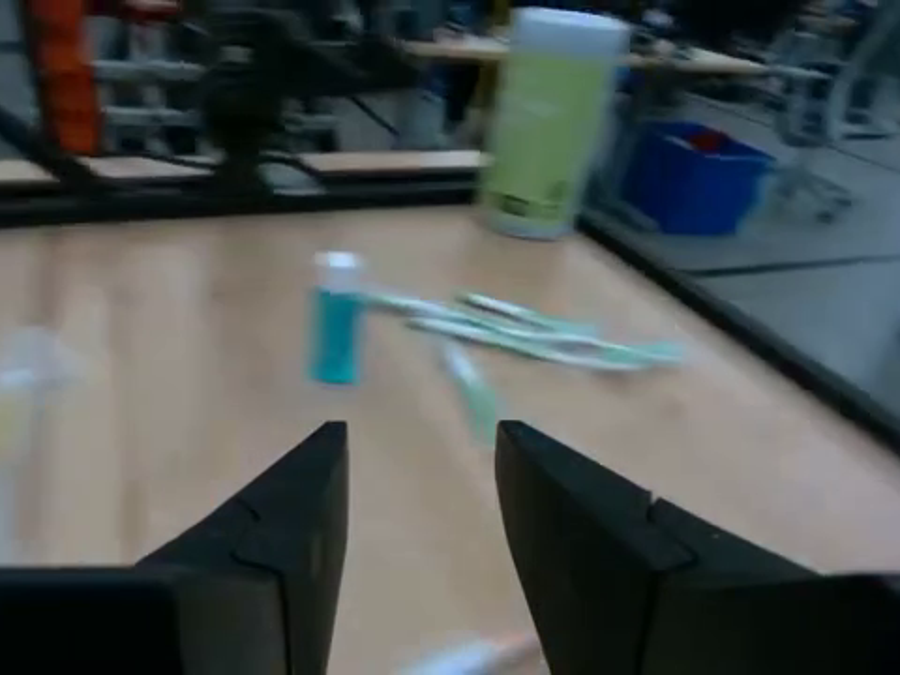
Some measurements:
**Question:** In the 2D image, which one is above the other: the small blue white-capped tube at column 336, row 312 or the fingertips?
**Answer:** The small blue white-capped tube at column 336, row 312

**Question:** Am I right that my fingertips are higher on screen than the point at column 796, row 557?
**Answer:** Yes

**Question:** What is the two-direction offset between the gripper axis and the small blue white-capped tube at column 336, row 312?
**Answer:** Left: 2.8 centimeters, down: 6.6 centimeters

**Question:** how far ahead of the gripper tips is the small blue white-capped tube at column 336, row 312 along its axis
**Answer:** Roughly 28.1 centimeters

